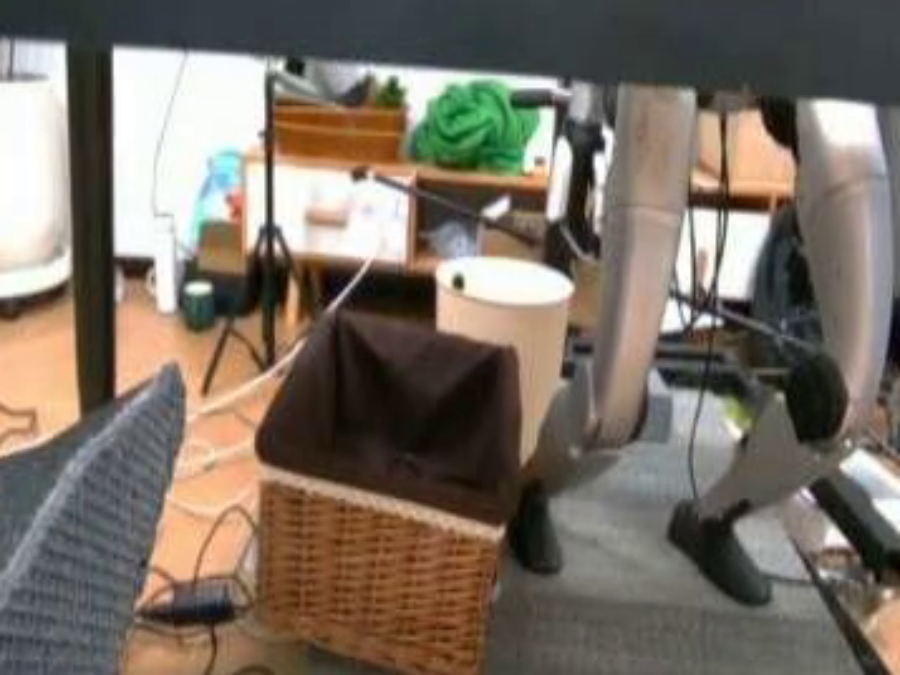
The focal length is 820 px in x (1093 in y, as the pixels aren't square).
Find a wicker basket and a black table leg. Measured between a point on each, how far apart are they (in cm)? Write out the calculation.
Wicker basket: at (381, 580), depth: about 101.1 cm
Black table leg: at (89, 333), depth: about 98.0 cm
Offset across the image: about 41.9 cm
Depth offset = 101.1 - 98.0 = 3.1 cm
Distance = sqrt(offset across the image^2 + depth offset^2) = sqrt(41.9^2 + 3.1^2) = 42.0 cm
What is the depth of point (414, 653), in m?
1.036
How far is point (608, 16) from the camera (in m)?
0.221
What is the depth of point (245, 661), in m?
1.230
